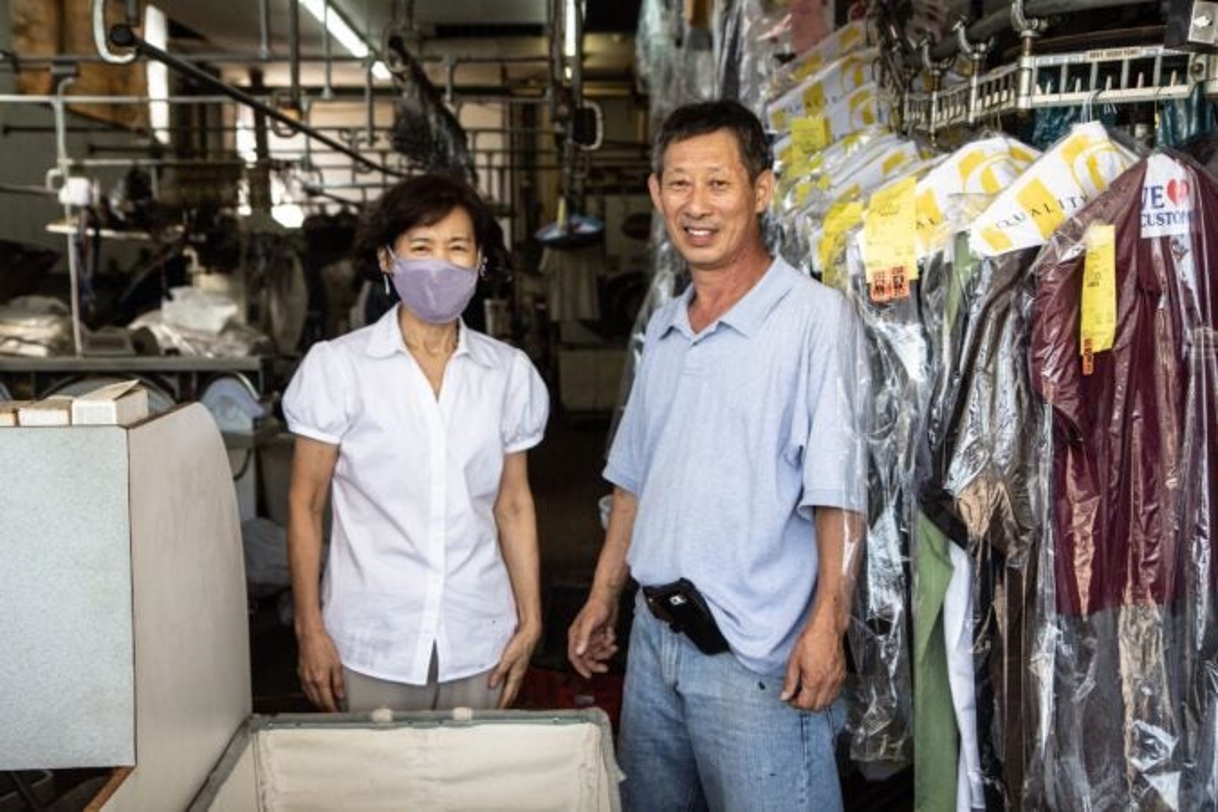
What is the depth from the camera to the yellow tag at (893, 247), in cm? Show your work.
Edge pixels: (889, 182), (891, 301)
Physical size across the view ≈ 19.4 cm
Apparent size = √((891 - 889)² + (301 - 182)²) = 119 px
Focal length ≈ 1100 px
Distance = focal length · physical size / apparent size = 1100 · 19.4 / 119 = 179.3 cm
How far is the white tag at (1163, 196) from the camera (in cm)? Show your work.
Edge pixels: (1164, 154), (1158, 238)
Physical size across the view ≈ 11.2 cm
Apparent size = √((1164 - 1158)² + (238 - 154)²) = 84 px
Distance = focal length · physical size / apparent size = 1100 · 11.2 / 84 = 146.7 cm
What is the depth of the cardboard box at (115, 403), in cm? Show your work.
Edge pixels: (70, 416), (149, 400)
Physical size across the view ≈ 9.4 cm
Apparent size = √((149 - 70)² + (416 - 400)²) = 81 px
Distance = focal length · physical size / apparent size = 1100 · 9.4 / 81 = 127.7 cm
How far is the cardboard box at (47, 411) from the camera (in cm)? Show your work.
Edge pixels: (16, 412), (70, 412)
Physical size across the view ≈ 6.3 cm
Apparent size = 70 - 16 = 54 px
Distance = focal length · physical size / apparent size = 1100 · 6.3 / 54 = 128.3 cm
